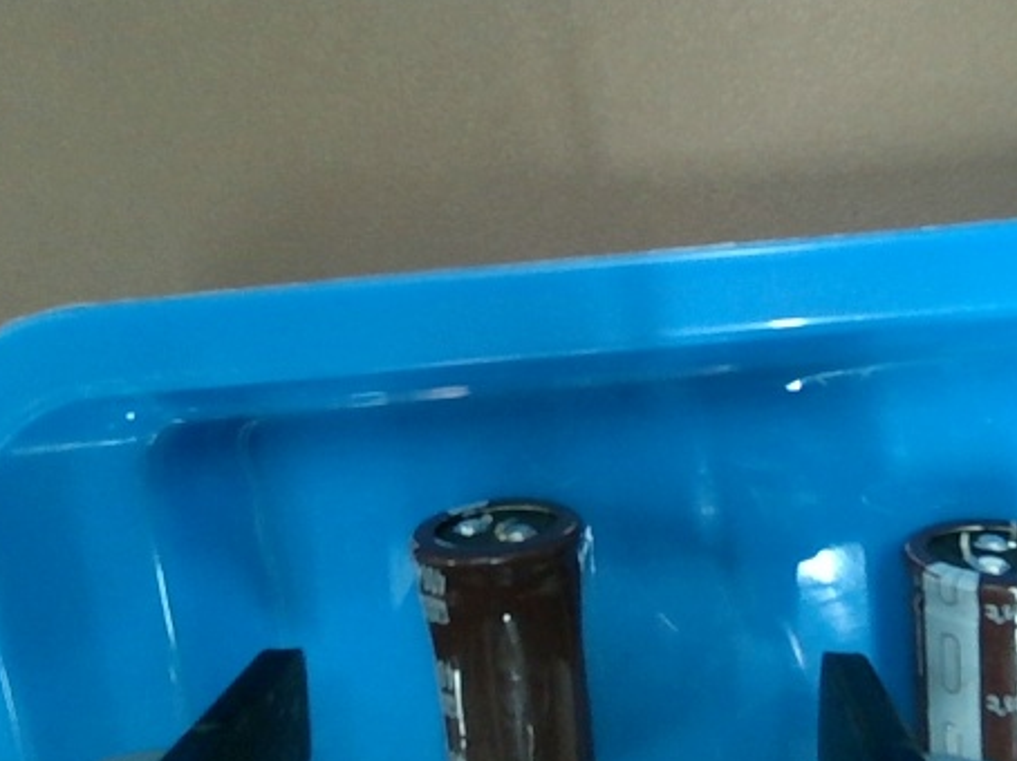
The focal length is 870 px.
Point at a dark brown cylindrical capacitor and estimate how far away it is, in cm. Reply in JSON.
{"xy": [500, 562], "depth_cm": 13.6}
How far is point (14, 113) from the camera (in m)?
0.155
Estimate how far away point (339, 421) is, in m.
0.162
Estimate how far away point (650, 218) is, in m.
0.158
